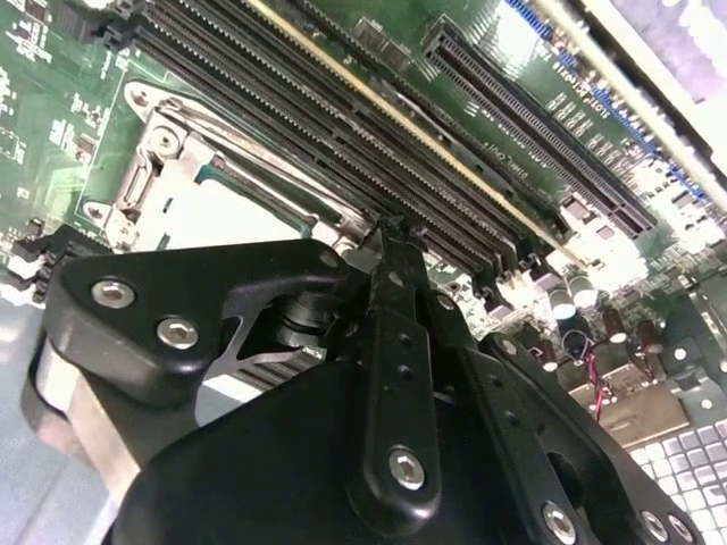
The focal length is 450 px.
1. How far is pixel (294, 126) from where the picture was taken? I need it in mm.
136 millimetres
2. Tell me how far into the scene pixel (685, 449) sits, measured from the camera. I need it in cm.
15.7 centimetres
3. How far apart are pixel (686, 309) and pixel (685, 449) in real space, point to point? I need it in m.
0.050 metres
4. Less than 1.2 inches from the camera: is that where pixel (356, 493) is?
Nope
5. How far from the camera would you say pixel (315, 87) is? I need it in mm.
127 millimetres
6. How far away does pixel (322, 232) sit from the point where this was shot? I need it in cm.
16.0 centimetres
